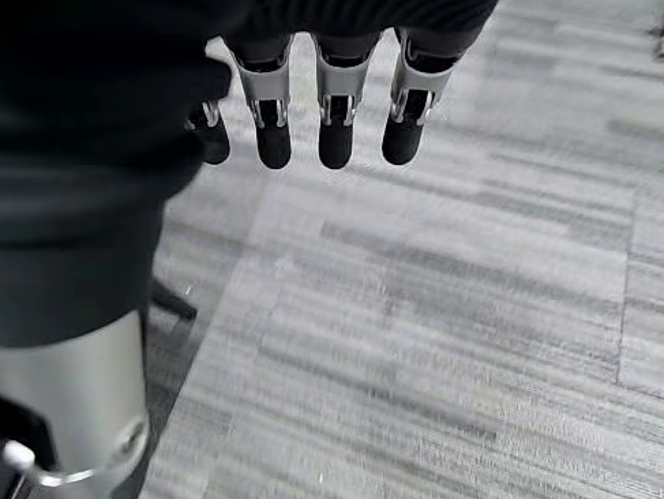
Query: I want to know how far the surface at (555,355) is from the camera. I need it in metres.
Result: 0.582m
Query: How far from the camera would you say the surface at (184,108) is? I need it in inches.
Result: 2.4in
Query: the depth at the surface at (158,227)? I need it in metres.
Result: 0.069m
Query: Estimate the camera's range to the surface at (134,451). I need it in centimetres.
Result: 7.7cm
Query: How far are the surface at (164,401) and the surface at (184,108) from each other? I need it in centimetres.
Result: 60.3cm
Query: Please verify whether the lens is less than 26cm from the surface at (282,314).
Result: no
